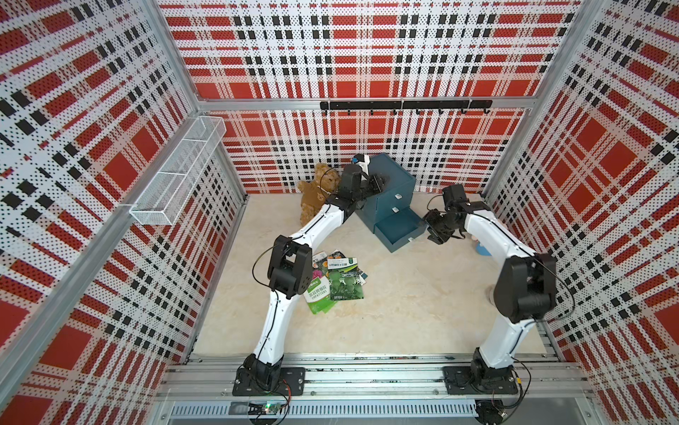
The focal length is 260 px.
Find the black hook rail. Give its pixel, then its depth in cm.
(486, 105), 90.9 cm
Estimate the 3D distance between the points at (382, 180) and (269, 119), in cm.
48.7
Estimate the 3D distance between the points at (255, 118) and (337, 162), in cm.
37.4
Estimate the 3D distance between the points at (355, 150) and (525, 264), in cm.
79.6
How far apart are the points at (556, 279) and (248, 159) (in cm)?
112.6
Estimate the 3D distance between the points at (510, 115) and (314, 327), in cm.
104.3
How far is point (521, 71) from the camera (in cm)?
85.4
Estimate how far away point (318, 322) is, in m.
0.867
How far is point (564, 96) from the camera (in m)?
0.831
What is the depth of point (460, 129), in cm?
103.0
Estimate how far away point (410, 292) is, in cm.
92.9
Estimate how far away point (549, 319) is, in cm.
89.7
